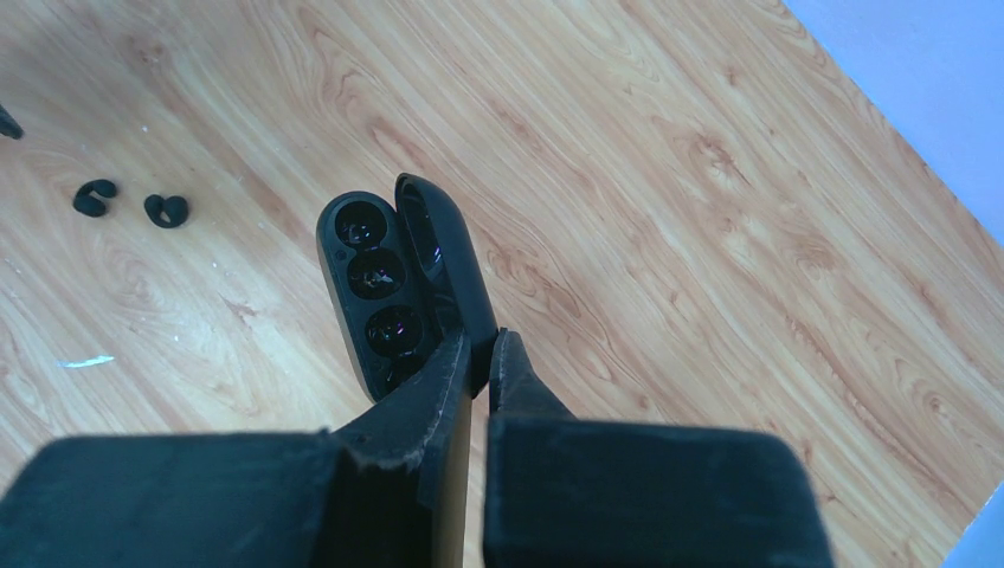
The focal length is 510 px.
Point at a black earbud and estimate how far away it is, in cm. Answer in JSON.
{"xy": [89, 204], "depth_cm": 32.9}
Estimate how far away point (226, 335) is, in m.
0.343
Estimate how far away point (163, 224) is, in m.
0.340
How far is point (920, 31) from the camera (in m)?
0.381
